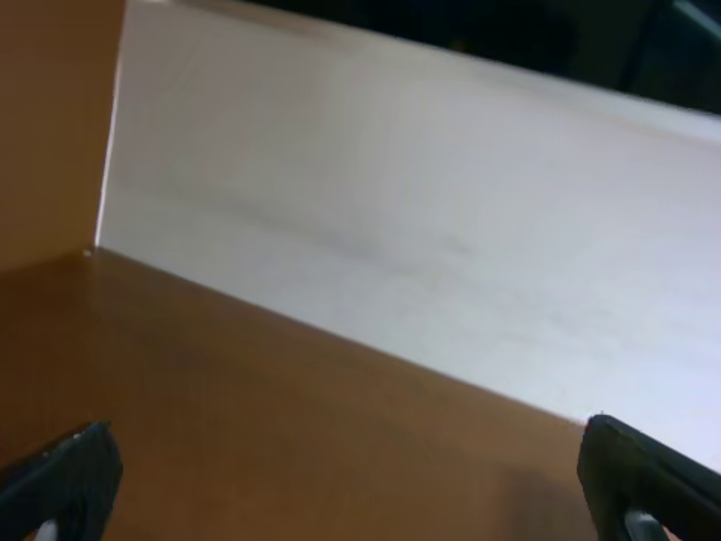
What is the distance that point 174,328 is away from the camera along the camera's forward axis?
0.577m

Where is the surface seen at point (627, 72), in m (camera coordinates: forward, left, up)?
(0.582, -0.318, 0.236)

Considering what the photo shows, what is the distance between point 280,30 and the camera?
60.3cm

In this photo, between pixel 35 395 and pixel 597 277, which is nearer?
pixel 35 395

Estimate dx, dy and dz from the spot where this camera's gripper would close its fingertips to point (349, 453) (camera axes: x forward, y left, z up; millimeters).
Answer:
(355, 8, -135)

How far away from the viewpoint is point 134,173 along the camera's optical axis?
2.302ft

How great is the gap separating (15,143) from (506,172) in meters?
0.578

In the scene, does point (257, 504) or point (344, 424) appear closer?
point (257, 504)

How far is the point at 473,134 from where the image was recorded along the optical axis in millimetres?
577

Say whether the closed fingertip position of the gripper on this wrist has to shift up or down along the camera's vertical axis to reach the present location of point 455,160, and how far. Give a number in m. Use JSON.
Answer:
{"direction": "up", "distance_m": 0.167}

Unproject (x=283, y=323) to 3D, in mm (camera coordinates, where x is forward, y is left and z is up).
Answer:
(666, 106, -73)

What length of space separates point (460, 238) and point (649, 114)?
0.243 m

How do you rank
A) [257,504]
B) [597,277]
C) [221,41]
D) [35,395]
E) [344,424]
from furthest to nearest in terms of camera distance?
1. [221,41]
2. [597,277]
3. [344,424]
4. [35,395]
5. [257,504]

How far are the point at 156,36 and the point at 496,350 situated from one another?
24.04 inches

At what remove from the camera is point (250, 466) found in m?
0.401

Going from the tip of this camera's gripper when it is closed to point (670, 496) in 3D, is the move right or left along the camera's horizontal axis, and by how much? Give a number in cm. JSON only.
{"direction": "right", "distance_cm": 4.7}

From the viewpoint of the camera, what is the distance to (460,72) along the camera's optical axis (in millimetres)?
566

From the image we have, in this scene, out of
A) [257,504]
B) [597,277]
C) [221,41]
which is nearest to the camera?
[257,504]

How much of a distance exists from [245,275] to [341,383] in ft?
0.764

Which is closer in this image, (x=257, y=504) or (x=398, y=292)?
(x=257, y=504)

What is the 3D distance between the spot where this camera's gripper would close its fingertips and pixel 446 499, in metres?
0.378

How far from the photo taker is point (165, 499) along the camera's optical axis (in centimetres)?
34.8

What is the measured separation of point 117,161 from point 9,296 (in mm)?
252

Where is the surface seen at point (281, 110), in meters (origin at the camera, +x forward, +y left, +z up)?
(0.627, 0.102, 0.206)

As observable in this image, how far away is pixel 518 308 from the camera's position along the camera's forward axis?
0.613 m

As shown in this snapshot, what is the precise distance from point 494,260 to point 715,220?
239 millimetres

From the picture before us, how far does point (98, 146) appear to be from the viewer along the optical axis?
2.238 feet
